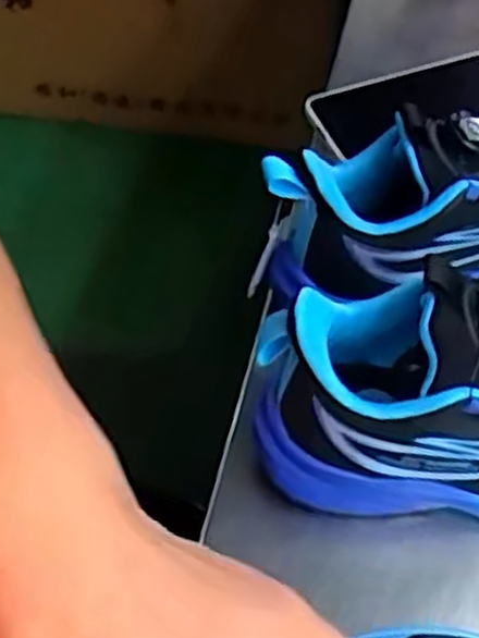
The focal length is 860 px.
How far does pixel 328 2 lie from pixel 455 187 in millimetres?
963

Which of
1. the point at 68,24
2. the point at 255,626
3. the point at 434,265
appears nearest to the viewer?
the point at 255,626

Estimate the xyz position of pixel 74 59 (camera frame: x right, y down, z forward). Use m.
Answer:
(-0.301, -0.480, 1.583)

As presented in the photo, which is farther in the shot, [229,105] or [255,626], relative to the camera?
[229,105]

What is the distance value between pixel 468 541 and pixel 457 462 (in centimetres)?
6.6

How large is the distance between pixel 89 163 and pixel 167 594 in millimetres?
1685

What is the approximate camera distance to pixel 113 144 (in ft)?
5.83

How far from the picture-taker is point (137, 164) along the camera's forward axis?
1779 mm

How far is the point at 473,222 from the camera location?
0.43m

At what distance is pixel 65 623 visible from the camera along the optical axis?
0.732ft

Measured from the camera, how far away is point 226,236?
1758 mm

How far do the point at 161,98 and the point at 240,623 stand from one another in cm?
142.3

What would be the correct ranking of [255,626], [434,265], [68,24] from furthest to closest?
[68,24] > [434,265] > [255,626]

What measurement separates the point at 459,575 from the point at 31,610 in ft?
0.82

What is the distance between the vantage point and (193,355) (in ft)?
6.33

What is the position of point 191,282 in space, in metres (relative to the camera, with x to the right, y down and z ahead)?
(-0.101, -0.081, 1.862)

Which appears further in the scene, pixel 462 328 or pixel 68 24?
pixel 68 24

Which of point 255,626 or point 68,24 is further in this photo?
point 68,24

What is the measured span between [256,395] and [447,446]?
0.10 meters

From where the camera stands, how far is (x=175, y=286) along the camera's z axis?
188.5 centimetres

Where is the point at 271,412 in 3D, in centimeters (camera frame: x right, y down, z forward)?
(1.6, 4.3, 41.0)

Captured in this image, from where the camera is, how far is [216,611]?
0.771 ft

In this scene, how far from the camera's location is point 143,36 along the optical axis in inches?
57.19
